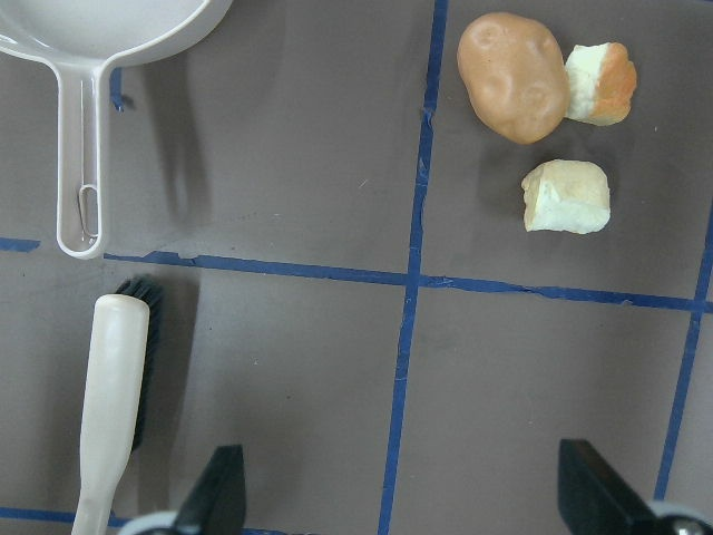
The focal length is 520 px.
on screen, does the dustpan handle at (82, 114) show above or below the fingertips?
The dustpan handle at (82, 114) appears above the fingertips in the 2D image.

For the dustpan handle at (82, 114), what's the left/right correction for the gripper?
19.3 cm left to line up with the dustpan handle at (82, 114).

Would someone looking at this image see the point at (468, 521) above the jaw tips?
No.

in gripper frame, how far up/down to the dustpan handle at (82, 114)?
For the arm to point straight at the dustpan handle at (82, 114), its up/down shift in the gripper's frame is 13.7 cm up.

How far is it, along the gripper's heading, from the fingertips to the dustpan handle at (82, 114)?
Looks like 19.4 cm.

